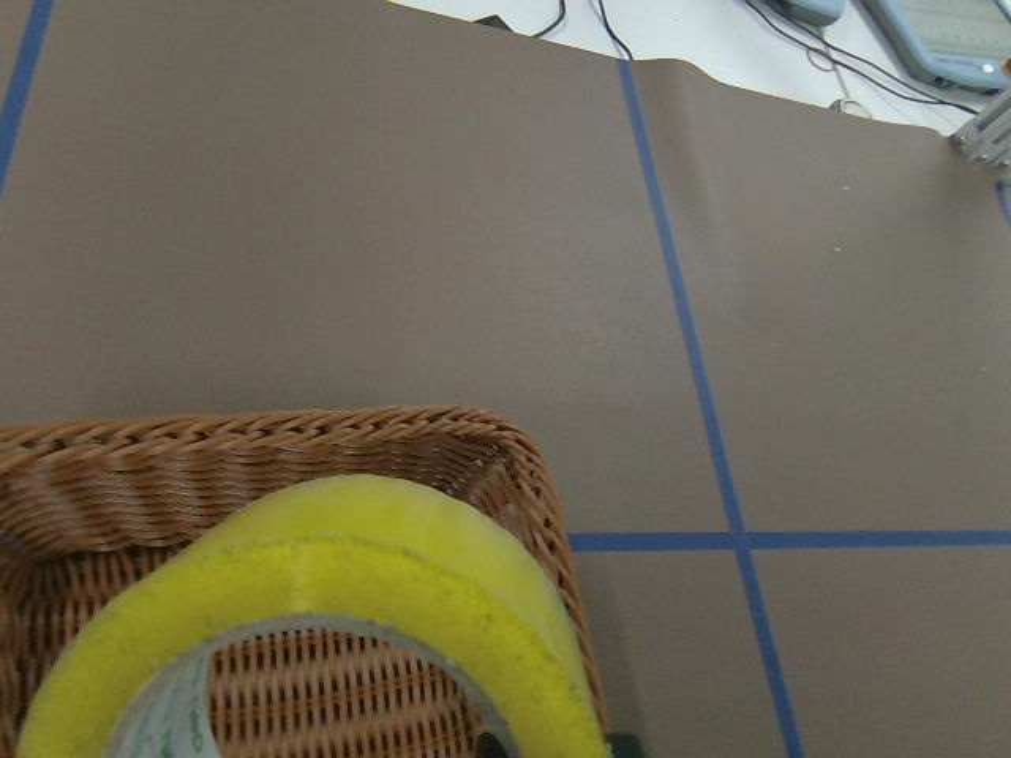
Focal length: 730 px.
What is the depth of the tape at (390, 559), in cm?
12.4
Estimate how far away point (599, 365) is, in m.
0.446
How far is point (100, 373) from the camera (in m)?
0.346
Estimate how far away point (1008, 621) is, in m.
0.458
